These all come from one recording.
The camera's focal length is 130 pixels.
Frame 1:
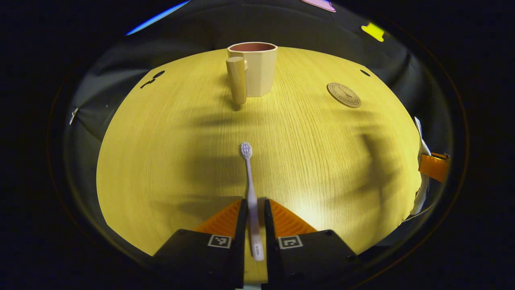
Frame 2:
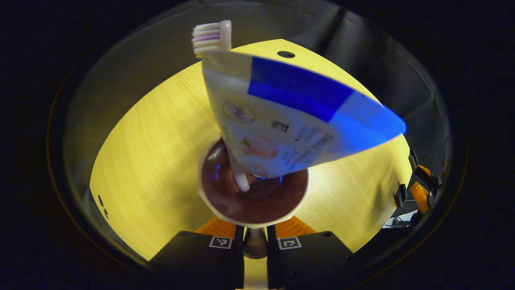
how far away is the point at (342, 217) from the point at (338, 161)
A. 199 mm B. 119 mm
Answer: B
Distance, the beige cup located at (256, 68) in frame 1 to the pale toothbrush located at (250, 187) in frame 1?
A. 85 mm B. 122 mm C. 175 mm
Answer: C
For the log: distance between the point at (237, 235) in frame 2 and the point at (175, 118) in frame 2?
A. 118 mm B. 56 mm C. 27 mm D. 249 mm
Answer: D
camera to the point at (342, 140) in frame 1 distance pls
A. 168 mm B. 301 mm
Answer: A
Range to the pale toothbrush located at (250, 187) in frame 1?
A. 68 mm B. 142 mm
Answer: B
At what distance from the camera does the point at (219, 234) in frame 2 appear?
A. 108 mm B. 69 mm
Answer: B
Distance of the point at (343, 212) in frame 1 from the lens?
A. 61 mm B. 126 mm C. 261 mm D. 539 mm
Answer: B
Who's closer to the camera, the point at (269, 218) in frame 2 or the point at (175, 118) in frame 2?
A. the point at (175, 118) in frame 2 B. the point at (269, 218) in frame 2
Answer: B
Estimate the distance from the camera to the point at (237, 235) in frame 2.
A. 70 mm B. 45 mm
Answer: A
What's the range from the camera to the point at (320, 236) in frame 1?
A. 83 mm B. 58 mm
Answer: B
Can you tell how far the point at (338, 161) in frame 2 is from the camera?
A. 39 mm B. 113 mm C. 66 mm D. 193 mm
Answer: D
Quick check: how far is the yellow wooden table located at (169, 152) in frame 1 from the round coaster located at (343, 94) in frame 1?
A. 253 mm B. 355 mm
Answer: B
